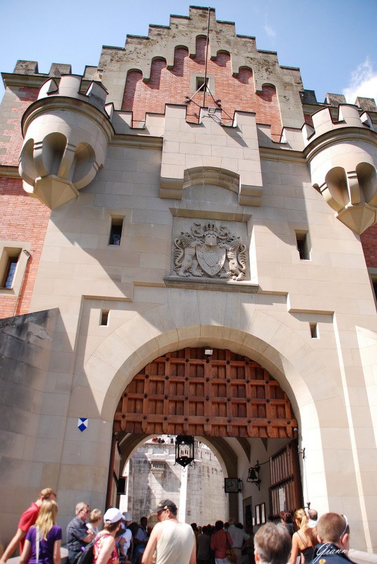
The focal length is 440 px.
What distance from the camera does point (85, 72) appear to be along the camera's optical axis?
15.3m

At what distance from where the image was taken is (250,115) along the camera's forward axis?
12.2m

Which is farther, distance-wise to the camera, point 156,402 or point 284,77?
point 284,77

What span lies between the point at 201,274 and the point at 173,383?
8.28 feet

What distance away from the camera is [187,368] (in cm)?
995

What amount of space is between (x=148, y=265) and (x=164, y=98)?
701 cm

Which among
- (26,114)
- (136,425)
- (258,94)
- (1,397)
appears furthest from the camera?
(258,94)

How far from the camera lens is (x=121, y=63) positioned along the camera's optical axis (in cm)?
1486

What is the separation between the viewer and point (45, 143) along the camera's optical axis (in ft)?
33.7

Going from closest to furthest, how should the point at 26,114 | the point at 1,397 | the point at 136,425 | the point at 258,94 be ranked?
the point at 1,397 < the point at 136,425 < the point at 26,114 < the point at 258,94

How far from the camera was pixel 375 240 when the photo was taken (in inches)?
506

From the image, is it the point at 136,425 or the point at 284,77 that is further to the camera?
the point at 284,77

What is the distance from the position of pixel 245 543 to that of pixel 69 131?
10749 millimetres

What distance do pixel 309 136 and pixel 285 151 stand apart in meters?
0.77

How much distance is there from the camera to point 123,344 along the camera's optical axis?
9.16m

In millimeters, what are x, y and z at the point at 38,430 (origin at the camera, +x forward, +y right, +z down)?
(8094, -2753, 2728)

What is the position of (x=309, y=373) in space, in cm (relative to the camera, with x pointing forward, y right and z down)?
(934, 256, 193)

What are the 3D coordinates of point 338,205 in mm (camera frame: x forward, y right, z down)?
(11133, 3787, -1935)

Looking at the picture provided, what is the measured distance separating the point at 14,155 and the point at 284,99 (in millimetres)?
8802

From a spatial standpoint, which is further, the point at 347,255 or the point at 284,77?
the point at 284,77

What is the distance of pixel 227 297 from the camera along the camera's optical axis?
9883 millimetres

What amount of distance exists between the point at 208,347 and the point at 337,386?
2895mm

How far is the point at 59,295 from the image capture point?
9.46 meters
